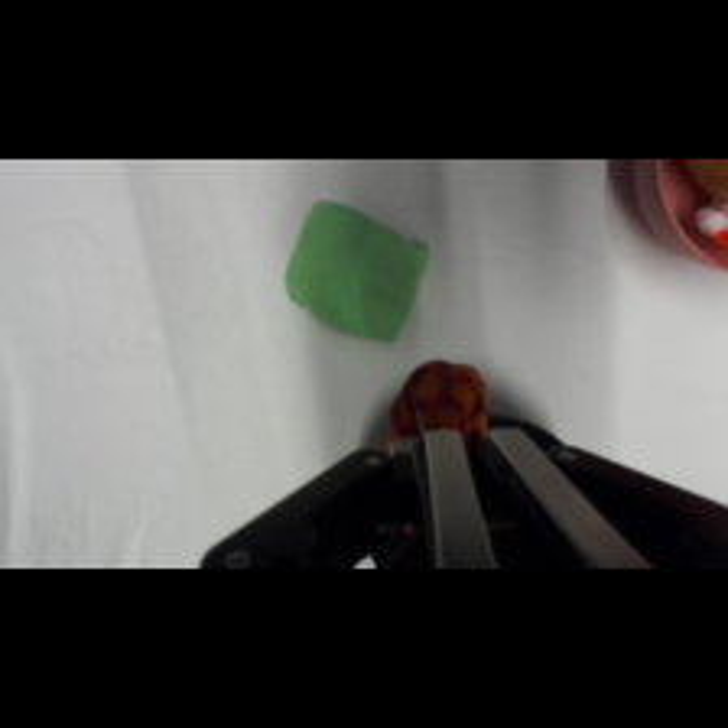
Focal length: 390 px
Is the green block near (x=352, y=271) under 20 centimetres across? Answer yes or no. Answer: yes
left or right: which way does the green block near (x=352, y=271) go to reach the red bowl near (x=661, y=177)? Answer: right
